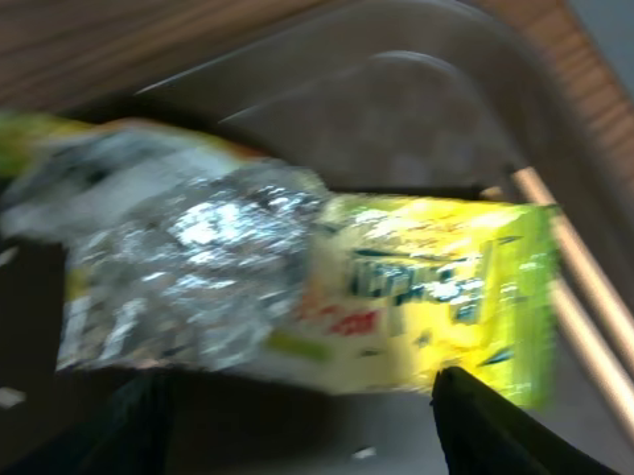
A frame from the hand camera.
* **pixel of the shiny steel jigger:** No shiny steel jigger in this image.
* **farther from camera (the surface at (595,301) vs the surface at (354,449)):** The surface at (595,301).
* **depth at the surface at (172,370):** 11 cm.
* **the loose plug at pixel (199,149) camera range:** No loose plug visible.
